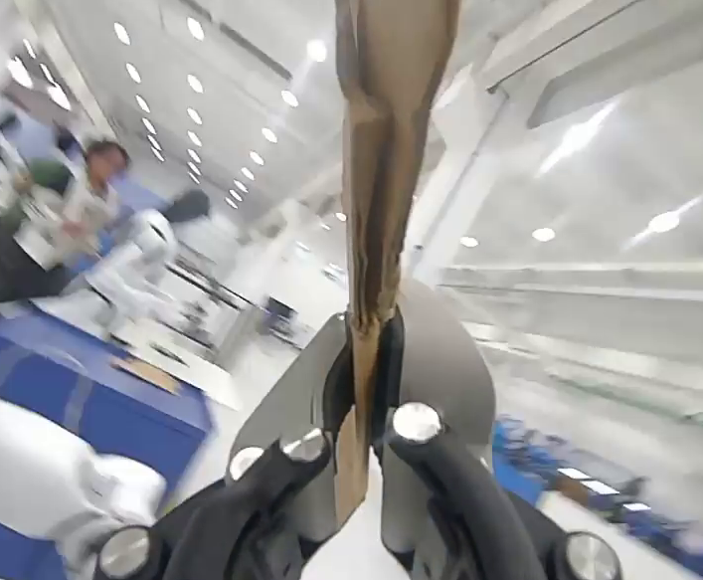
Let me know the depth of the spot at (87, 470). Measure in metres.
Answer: about 0.45 m
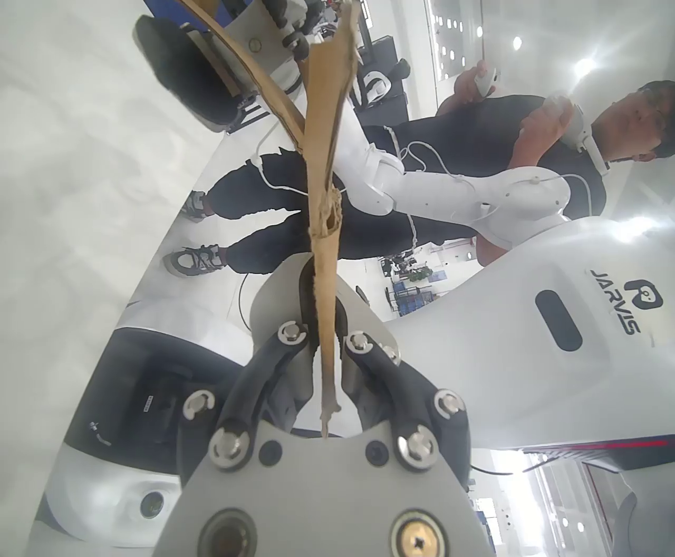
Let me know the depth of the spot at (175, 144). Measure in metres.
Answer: about 0.39 m
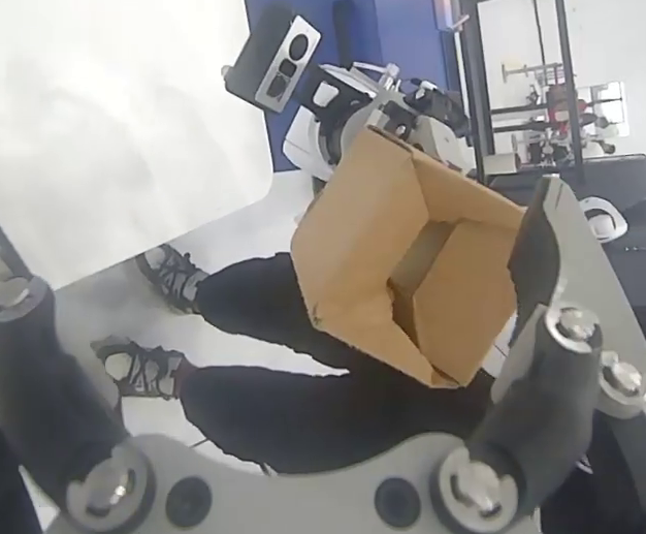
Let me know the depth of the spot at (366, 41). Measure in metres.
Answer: about 0.76 m
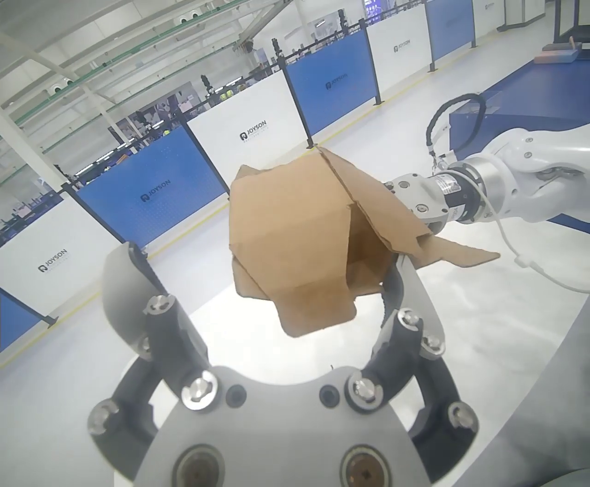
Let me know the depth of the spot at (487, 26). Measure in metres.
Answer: about 3.68 m
